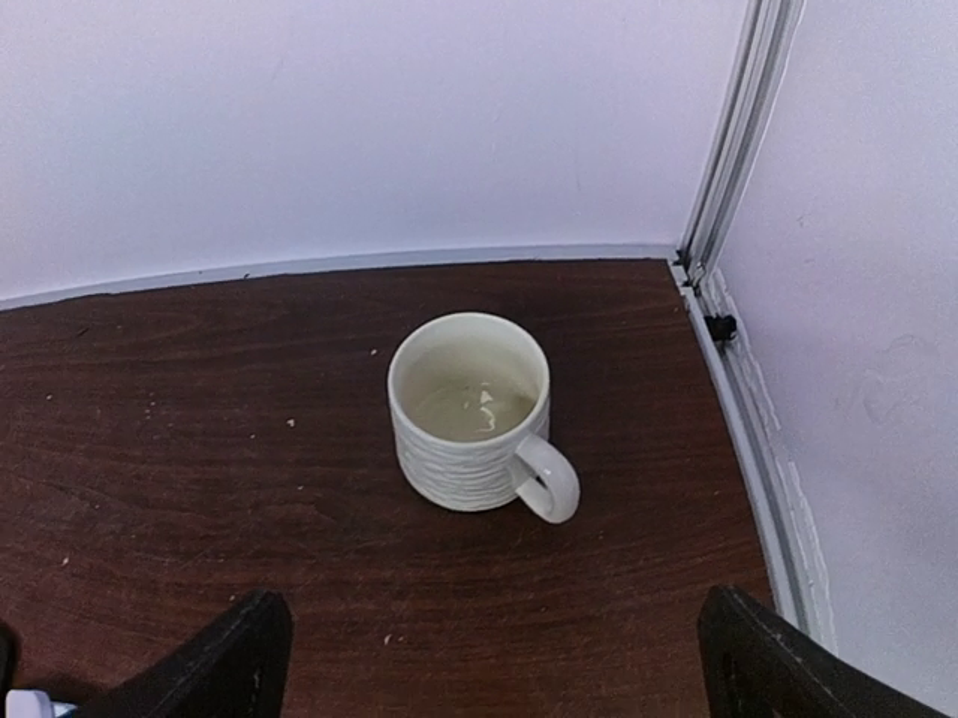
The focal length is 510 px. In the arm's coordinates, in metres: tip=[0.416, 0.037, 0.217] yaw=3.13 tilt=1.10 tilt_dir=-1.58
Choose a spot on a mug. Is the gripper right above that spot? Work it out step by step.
Mug: pixel (467, 382)
Going straight down, the gripper lands at: (499, 680)
Gap right in the picture ~ -0.017 m
Gap up in the picture ~ 0.181 m
Picture right, in the arm's axes = (cos(yaw), sin(yaw)) = (cos(3.13), sin(3.13)) = (-1.000, 0.012)
Picture up, in the arm's axes = (-sin(yaw), cos(yaw)) = (-0.012, -1.000)
Move = gap right * picture right + gap up * picture up = -0.017 * (-1.000, 0.012) + 0.181 * (-0.012, -1.000) = (0.015, -0.181) m
New position = tip + move = (0.416, 0.037) + (0.015, -0.181) = (0.431, -0.144) m
Length of the move = sqrt(0.015**2 + (-0.181)**2) = 0.182 m
Lined up (within 0.02 m)? 0.182 >= 0.02, so no
